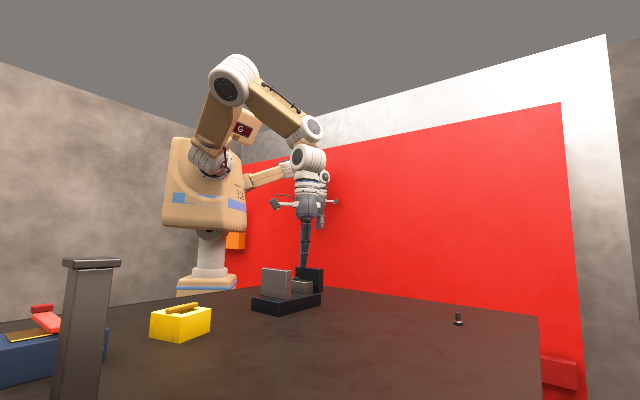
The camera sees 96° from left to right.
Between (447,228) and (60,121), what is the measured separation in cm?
257.6

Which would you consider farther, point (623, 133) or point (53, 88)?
point (53, 88)

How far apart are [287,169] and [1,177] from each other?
1832 millimetres

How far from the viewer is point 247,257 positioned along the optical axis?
5.705 feet

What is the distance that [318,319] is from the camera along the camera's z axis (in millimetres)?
546

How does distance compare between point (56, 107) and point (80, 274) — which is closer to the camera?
point (80, 274)

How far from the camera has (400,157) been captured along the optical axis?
124.1 cm

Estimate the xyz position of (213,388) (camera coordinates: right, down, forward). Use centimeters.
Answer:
(-10.6, 18.7, 28.6)

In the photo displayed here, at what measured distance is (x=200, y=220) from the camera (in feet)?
3.003

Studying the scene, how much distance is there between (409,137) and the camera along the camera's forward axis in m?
1.229

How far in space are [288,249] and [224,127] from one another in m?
0.938

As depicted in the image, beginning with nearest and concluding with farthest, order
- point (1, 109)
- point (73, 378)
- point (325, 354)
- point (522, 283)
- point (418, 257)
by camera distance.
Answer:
point (73, 378) → point (325, 354) → point (522, 283) → point (418, 257) → point (1, 109)

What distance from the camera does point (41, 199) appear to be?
1923 mm

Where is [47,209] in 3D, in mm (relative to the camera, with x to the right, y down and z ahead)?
(-1840, 64, 1944)

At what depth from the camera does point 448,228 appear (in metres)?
1.090

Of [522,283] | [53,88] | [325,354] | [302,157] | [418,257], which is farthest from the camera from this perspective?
[53,88]

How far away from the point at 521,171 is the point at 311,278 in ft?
2.672

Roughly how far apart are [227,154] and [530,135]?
1002mm

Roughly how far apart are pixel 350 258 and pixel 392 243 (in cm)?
21.6

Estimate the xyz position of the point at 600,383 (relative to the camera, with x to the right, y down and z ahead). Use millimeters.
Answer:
(891, 583, 914)

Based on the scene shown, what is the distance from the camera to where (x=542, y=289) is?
0.905 metres

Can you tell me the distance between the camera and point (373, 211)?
4.212ft

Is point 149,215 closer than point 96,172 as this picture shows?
No
